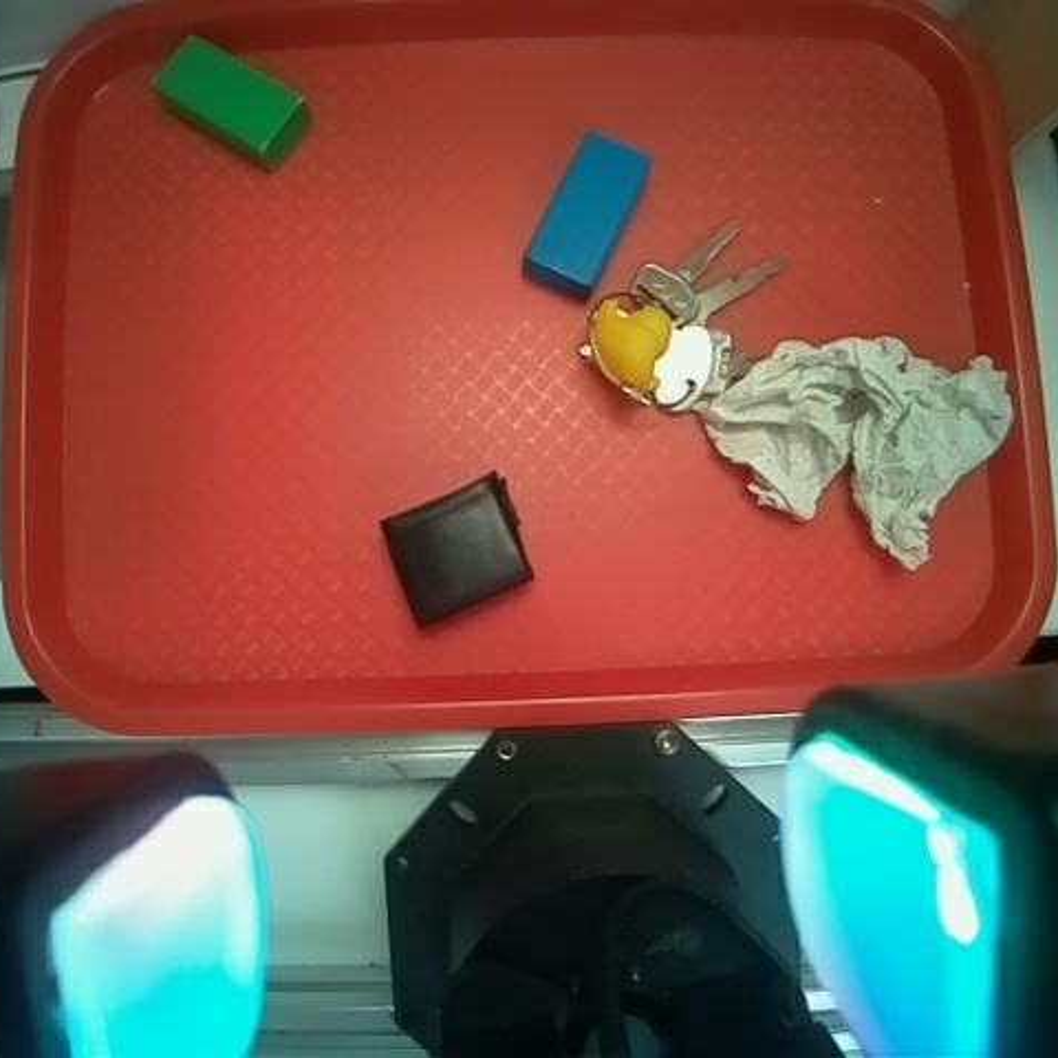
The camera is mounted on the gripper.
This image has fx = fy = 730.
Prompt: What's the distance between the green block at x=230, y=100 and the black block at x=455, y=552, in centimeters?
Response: Approximately 20.6 cm.

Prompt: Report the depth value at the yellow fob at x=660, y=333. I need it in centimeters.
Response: Approximately 26.9 cm.

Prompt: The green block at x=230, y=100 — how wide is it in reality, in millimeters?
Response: Approximately 33 mm.

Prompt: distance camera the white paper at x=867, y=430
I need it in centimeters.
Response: Approximately 26.9 cm.

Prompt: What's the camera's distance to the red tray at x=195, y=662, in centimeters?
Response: Approximately 28.1 cm.

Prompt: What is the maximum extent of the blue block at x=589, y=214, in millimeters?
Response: Approximately 65 mm.

